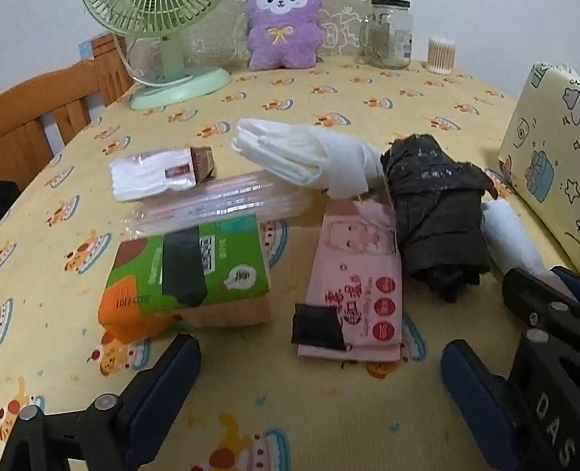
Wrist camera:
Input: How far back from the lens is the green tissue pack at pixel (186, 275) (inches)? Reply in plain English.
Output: I'd say 4.6 in.
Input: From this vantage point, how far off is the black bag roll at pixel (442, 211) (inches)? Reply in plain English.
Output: Approximately 5.1 in.
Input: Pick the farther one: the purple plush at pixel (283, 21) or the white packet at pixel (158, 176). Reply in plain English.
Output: The purple plush, it's more distant.
